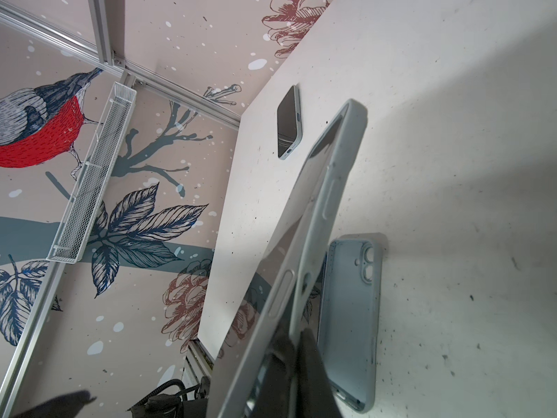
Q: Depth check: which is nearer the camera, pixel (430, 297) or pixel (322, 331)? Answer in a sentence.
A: That's pixel (430, 297).
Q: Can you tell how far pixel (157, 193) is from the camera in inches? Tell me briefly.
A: 30.5 in from the camera.
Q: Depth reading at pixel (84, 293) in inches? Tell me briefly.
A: Depth: 26.1 in.
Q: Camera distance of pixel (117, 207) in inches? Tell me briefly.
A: About 28.4 in.
